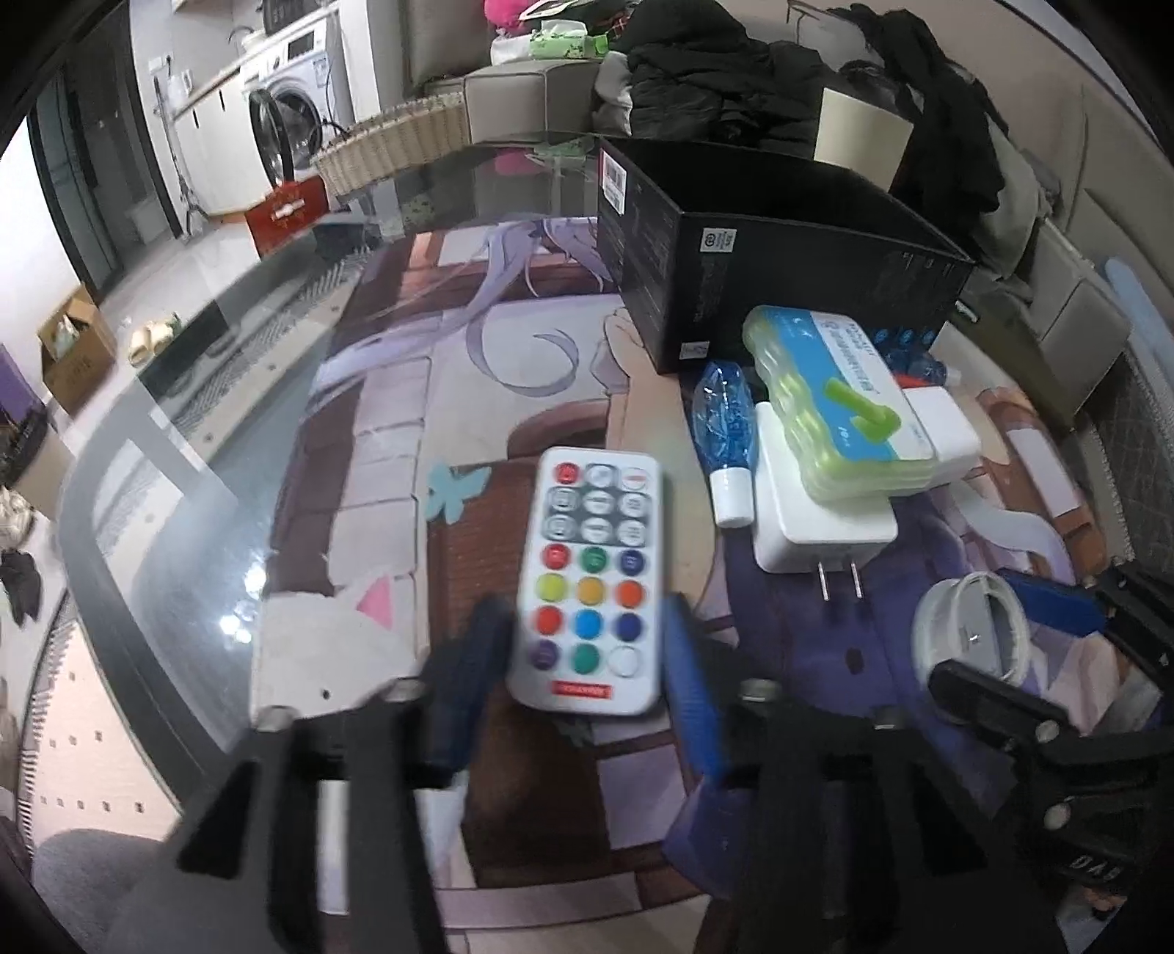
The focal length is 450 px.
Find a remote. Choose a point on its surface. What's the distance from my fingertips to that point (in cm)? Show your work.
Where the fingertips would meet: pixel (583, 606), depth: about 13.1 cm
Remote: pixel (591, 576), depth: about 12.8 cm
Forward = object depth - fingertip depth = 12.8 - 13.1 = -0.3 cm
Right of the fingertips: about 0.2 cm
Down from the fingertips: about -1.0 cm
Distance = sqrt(forward^2 + right^2 + down^2) = sqrt((-0.3)^2 + 0.2^2 + (-1.0)^2) = 1.1 cm
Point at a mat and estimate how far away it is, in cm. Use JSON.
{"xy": [381, 411], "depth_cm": 17.0}
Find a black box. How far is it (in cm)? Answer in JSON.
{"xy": [770, 242], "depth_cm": 13.3}
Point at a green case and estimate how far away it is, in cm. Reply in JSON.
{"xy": [836, 396], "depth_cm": 12.2}
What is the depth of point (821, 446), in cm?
11.4
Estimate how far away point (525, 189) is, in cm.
32.5
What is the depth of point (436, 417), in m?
0.168
